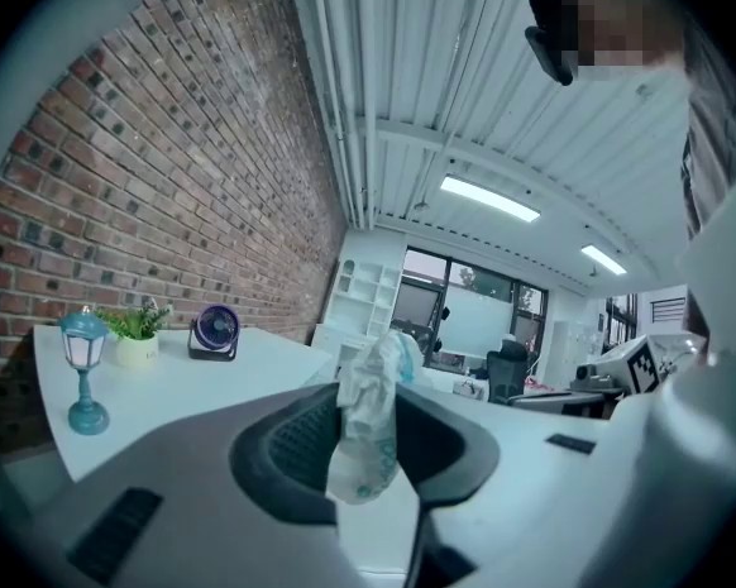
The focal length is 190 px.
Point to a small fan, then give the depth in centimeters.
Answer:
(216, 333), 51.3 centimeters

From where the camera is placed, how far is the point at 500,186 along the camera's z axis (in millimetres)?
1888

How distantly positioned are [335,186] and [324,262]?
0.993 metres

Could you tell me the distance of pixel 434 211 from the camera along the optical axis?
9.380 feet

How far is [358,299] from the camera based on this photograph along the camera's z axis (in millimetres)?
2942

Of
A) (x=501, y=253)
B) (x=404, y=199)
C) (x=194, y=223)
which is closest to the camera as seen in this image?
(x=194, y=223)

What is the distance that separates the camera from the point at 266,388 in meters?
0.501

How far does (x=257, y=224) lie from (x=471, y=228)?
3.220 m

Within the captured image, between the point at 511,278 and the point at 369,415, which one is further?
the point at 511,278

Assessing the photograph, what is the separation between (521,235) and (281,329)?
12.434ft

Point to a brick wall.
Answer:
[146, 158]

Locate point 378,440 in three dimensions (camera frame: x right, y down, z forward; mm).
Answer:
(6, 79, 88)

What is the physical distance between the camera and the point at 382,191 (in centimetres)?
268.3

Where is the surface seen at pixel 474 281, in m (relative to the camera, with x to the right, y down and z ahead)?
(2.188, -0.257, 3.637)

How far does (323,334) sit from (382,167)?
2336 millimetres

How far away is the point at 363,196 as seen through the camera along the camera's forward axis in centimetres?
239.1

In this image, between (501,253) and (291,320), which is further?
(501,253)

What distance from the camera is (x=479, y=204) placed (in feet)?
7.671

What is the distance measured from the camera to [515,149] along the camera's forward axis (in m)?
1.338
